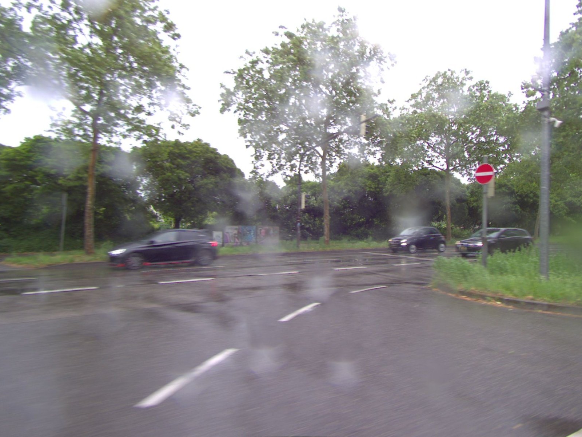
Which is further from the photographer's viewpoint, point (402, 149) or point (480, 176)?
point (402, 149)

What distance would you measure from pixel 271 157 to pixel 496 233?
1380 centimetres

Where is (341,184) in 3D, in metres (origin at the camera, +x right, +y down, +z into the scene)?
(4.13, -2.65, 29.17)

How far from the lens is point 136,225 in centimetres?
2309

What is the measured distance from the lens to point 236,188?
79.0 feet

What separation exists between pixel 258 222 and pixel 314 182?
19.4 ft

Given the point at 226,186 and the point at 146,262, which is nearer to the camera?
the point at 146,262

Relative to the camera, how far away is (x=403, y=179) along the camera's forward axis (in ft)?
94.4

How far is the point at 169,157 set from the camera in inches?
860

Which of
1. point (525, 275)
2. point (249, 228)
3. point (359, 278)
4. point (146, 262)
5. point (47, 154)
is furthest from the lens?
point (249, 228)

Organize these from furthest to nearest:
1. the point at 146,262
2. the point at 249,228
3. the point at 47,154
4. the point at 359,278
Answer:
the point at 249,228 → the point at 47,154 → the point at 146,262 → the point at 359,278

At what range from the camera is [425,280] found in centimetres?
969

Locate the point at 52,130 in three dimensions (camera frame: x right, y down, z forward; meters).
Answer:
(-11.08, -3.93, 17.09)

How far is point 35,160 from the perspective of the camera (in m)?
23.5

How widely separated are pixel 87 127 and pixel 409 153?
2143 cm

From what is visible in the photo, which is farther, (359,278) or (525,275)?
(359,278)

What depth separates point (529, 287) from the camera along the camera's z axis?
24.1 feet

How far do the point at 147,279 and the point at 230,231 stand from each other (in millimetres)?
11144

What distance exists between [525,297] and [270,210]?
22.5m

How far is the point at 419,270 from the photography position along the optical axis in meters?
12.1

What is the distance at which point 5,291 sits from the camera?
1974 centimetres

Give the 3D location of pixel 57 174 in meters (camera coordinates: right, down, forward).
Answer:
(-12.95, -2.36, 20.35)

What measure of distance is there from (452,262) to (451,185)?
27.1 m
